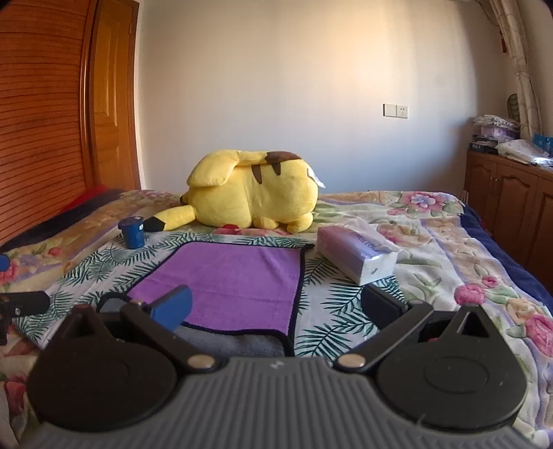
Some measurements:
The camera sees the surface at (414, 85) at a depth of 131 cm.
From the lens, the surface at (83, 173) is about 79 cm away.
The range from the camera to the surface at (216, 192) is 67 cm.
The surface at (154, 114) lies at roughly 165 cm from the camera.
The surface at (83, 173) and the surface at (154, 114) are 108 cm apart.
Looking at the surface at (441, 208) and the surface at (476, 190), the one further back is the surface at (476, 190).
